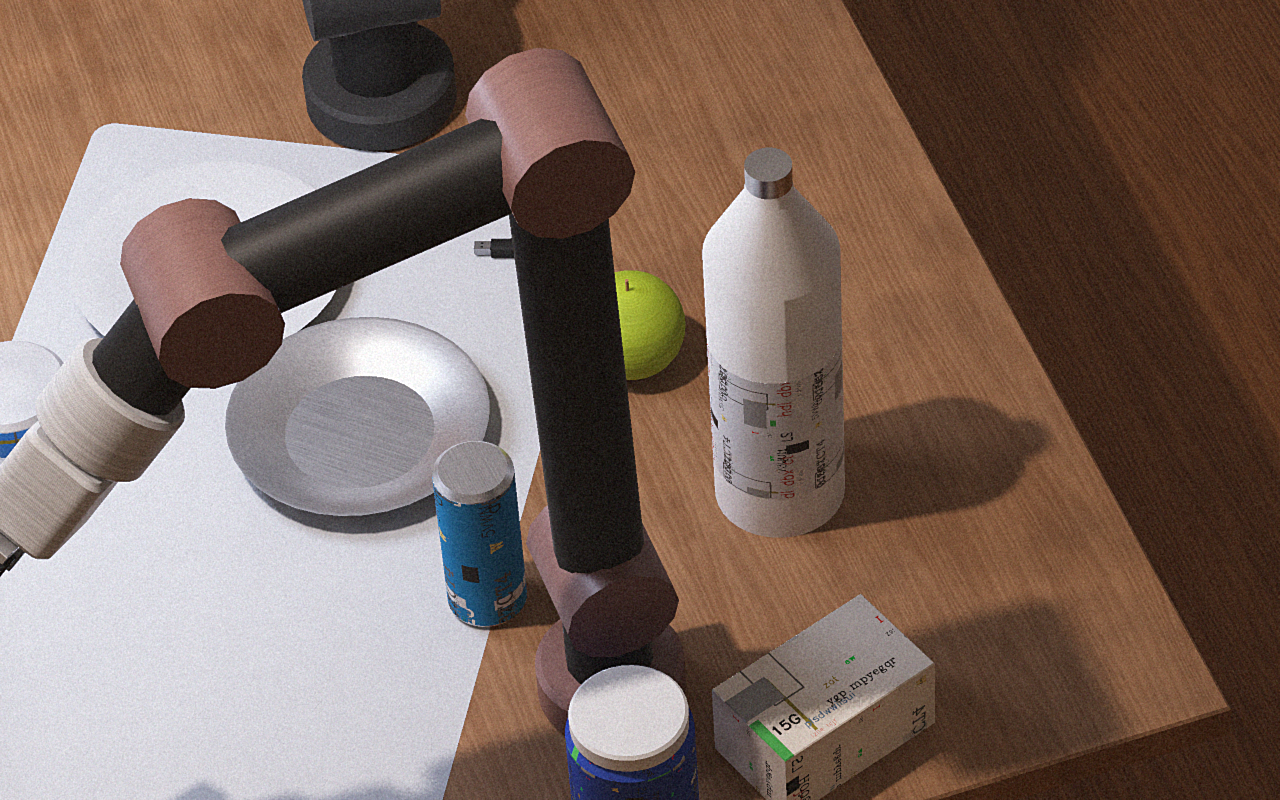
From the lens, the box at [824, 704] is about 280 centimetres away.
The camera sees the spot at [148, 439] at a depth of 252 centimetres.
In this image, the depth of the can at [480, 533] is roughly 286 centimetres.
Measured from the camera, the plate at [355, 415] is 306 centimetres away.
The distance between the lens and the spot at [30, 377] is 305 centimetres.
